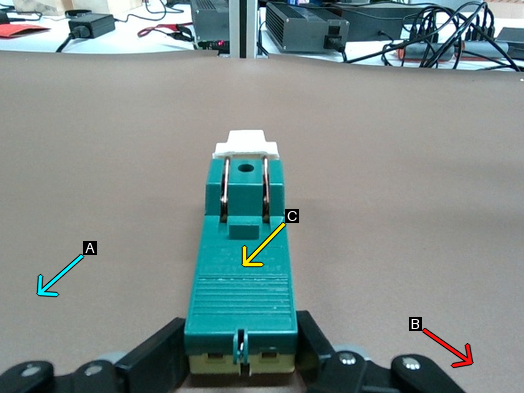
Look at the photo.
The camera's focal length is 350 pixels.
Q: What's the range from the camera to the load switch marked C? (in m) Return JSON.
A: {"estimate_m": 0.152}
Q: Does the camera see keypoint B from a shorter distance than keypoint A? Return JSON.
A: {"estimate": true}
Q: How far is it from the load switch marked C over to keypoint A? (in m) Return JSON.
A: {"estimate_m": 0.108}
